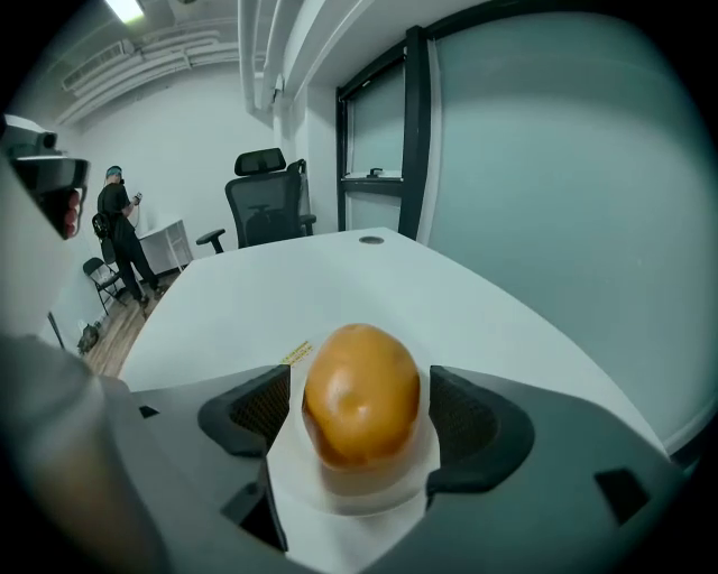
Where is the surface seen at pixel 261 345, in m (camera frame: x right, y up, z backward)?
(-0.113, -0.076, -0.181)

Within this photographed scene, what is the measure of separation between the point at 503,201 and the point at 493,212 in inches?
2.40

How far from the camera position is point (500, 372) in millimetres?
144

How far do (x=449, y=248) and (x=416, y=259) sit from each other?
0.547m

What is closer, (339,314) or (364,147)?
(339,314)

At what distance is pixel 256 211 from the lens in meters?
1.022

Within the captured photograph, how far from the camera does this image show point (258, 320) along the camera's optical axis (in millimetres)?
216

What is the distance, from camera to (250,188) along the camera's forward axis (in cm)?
96.1

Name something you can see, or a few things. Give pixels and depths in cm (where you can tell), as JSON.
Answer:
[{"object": "plate", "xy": [348, 493]}, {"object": "food", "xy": [362, 386], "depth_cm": 8.0}]

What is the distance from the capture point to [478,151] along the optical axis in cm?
49.4

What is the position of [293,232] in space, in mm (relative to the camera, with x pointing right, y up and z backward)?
(-458, 365, -1165)

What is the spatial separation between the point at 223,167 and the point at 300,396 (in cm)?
277.8

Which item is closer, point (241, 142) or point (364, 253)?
point (364, 253)

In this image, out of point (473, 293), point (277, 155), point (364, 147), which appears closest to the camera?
point (473, 293)

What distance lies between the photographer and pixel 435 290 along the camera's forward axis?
27.4cm

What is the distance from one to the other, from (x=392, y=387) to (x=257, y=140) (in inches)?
112.36

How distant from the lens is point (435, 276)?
1.027ft

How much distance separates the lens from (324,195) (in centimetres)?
149.5
